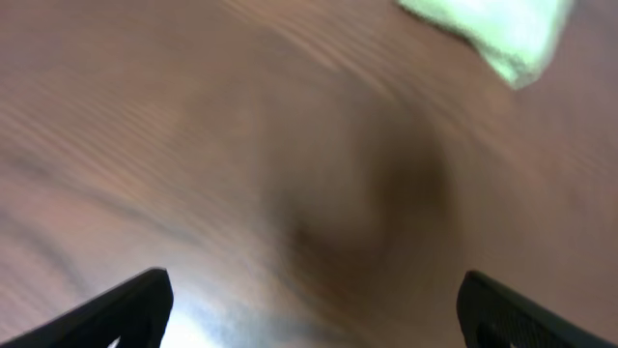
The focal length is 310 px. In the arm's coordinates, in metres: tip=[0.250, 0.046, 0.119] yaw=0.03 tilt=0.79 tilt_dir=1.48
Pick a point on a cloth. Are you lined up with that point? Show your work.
Cloth: pixel (512, 28)
Where the gripper would land if lowered vertically: (286, 281)
Offset right in the picture ~ 0.214 m
Offset up in the picture ~ 0.240 m
Picture right, in the arm's axes = (cos(yaw), sin(yaw)) = (cos(0.03), sin(0.03)) = (1.000, 0.030)
Picture up, in the arm's axes = (-sin(yaw), cos(yaw)) = (-0.030, 1.000)
Move = offset right * picture right + offset up * picture up = 0.214 * (1.000, 0.030) + 0.240 * (-0.030, 1.000) = (0.207, 0.246) m
Goal = tip + move = (0.250, 0.046) + (0.207, 0.246) = (0.457, 0.292) m
Distance to move = sqrt(0.207**2 + 0.246**2) = 0.322 m
Lined up (within 0.02 m)? 0.322 >= 0.02, so no
